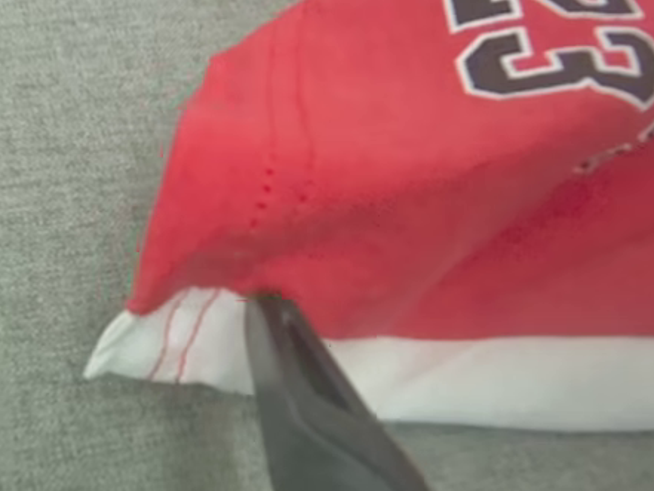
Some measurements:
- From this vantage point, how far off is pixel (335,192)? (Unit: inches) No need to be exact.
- It's about 4 inches away.
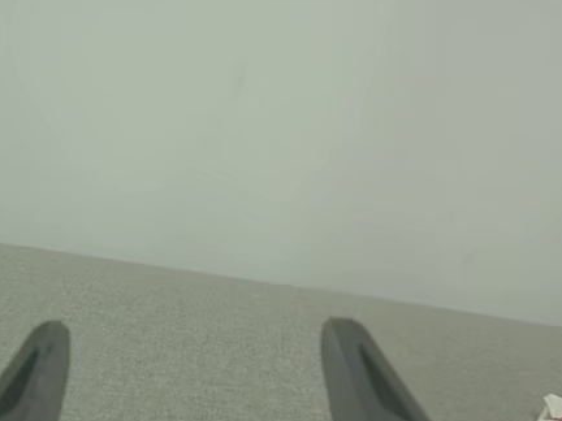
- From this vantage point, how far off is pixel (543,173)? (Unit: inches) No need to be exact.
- It's about 27 inches away.
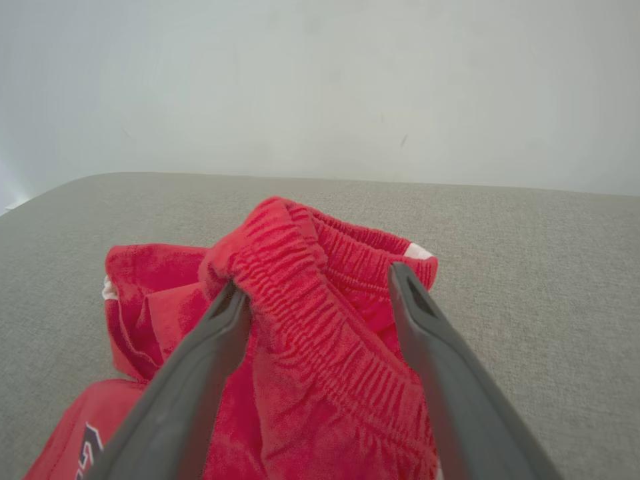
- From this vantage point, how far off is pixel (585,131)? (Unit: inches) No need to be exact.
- It's about 17 inches away.
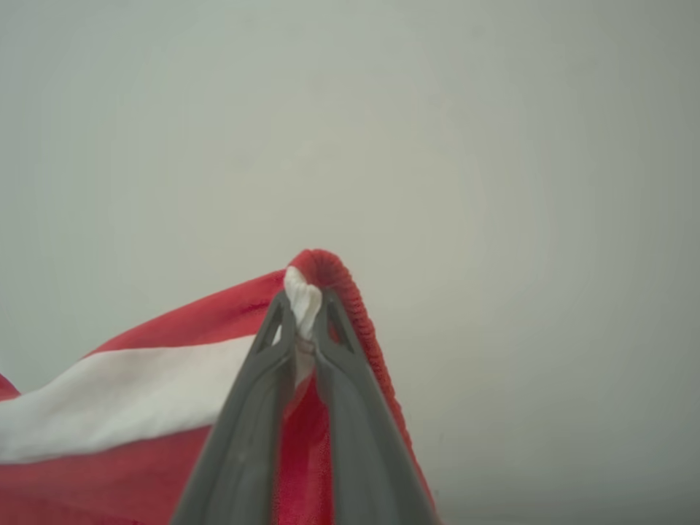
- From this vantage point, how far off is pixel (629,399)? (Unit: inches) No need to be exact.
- It's about 16 inches away.
